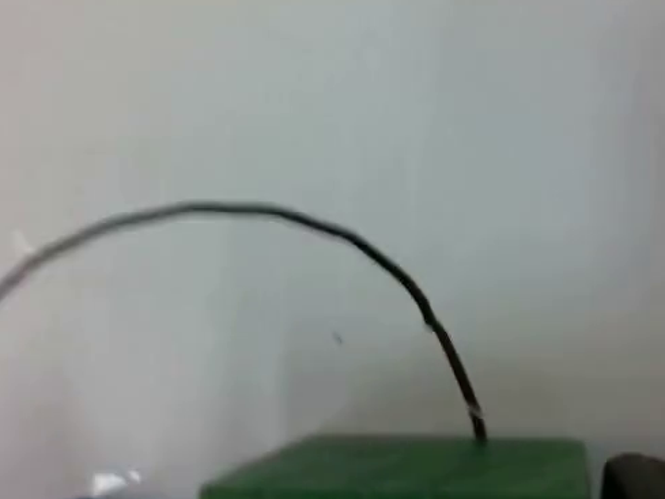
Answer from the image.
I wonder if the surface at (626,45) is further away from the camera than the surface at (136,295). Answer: Nope
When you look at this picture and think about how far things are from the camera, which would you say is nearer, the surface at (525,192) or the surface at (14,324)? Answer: The surface at (525,192)
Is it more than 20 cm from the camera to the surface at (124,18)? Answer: Nope
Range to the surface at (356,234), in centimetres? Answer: 15.6 cm
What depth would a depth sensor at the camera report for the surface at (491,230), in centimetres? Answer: 14.9 cm
